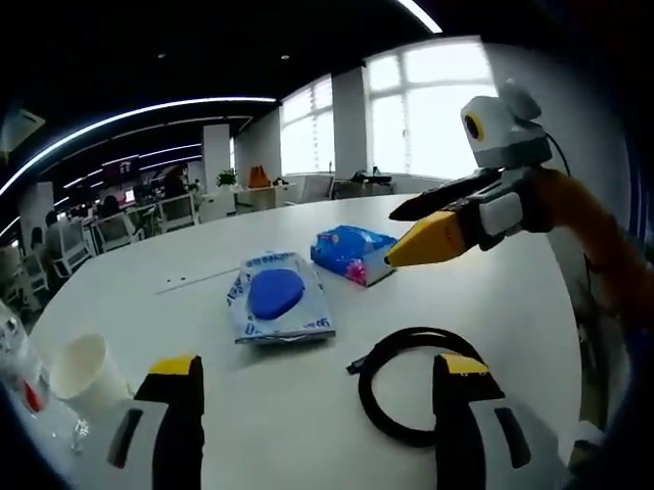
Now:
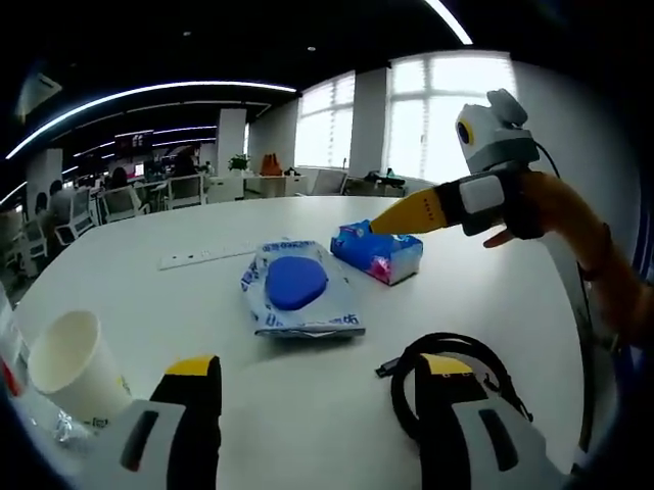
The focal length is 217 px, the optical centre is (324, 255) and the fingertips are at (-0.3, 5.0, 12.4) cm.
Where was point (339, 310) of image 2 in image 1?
[313, 315]
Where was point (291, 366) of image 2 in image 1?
[271, 370]
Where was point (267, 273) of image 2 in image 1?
[250, 287]
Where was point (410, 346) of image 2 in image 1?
[380, 343]
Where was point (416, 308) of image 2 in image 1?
[390, 306]
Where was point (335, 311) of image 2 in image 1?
[309, 317]
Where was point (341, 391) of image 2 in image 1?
[314, 389]
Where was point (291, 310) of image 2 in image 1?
[271, 319]
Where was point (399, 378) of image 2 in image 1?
[366, 374]
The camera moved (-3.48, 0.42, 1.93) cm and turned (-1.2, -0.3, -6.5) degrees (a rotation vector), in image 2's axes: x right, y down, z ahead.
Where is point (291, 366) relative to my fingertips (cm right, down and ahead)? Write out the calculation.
Same point in image 1: (271, 370)
Lens distortion: too large to triangulate
Depth by eye ≈ 16.8 cm
Right of the camera ≈ -2.8 cm
Down from the camera ≈ 9.6 cm
Offset = (right, down, depth) - fingertips = (-2.8, 9.6, 16.8) - (-0.3, 5.0, 12.4) = (-2.5, 4.6, 4.4) cm
Between the fingers? no
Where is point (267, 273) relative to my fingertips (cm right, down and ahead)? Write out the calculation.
Same point in image 1: (250, 287)
Lens distortion: too large to triangulate
Depth by eye ≈ 29.6 cm
Right of the camera ≈ -8.0 cm
Down from the camera ≈ 2.5 cm
Offset = (right, down, depth) - fingertips = (-8.0, 2.5, 29.6) - (-0.3, 5.0, 12.4) = (-7.7, -2.5, 17.2) cm
Between the fingers? no
